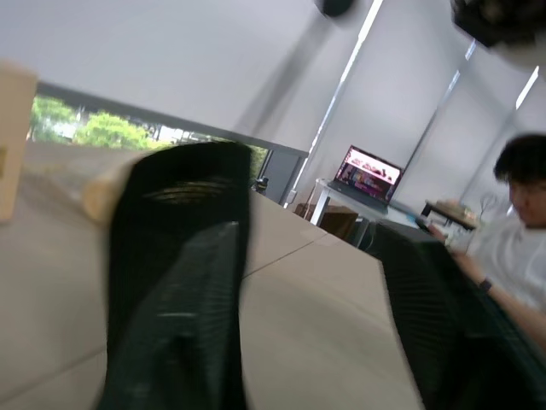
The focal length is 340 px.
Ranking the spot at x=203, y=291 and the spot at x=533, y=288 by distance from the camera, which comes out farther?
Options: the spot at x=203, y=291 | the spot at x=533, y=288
the spot at x=533, y=288

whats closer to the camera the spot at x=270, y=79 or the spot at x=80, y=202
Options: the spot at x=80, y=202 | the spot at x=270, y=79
the spot at x=80, y=202

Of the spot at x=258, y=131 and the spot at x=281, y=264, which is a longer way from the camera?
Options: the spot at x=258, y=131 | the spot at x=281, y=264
the spot at x=258, y=131

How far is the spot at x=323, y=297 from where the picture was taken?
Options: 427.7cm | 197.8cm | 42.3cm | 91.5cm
42.3cm

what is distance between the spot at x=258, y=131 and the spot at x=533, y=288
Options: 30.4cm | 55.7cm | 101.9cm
101.9cm

